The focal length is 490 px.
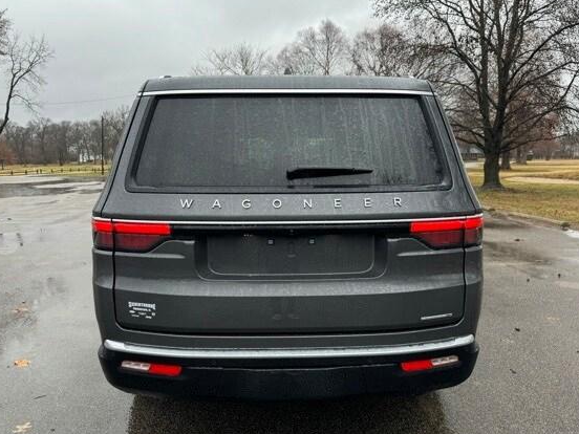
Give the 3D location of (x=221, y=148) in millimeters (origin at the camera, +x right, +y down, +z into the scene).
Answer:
(-331, -336, 2411)

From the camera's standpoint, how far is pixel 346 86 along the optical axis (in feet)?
8.22

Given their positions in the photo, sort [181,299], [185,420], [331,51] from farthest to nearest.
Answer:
[331,51], [185,420], [181,299]

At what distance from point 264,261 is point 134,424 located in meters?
1.47

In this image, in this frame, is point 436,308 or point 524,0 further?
point 524,0

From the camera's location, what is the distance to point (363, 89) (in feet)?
8.18

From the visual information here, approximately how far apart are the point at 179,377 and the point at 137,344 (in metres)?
0.26

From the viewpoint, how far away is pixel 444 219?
7.78ft

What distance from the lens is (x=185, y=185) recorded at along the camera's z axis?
2357 millimetres

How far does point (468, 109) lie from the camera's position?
26028mm

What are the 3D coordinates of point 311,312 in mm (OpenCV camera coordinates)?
(102, 457, 2329)

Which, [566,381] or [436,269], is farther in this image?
[566,381]

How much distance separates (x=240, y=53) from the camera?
50.2 m

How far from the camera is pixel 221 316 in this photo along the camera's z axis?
91.0 inches

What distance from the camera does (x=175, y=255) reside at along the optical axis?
232cm

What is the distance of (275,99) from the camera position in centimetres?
248

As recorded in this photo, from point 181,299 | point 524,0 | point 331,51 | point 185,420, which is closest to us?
point 181,299

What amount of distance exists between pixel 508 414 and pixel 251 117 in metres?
2.41

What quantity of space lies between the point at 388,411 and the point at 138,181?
209cm

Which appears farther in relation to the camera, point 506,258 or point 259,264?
point 506,258

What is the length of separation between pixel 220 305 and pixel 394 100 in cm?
134

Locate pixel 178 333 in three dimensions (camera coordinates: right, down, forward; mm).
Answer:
(-529, 559, 2338)

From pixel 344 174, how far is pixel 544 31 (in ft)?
73.2
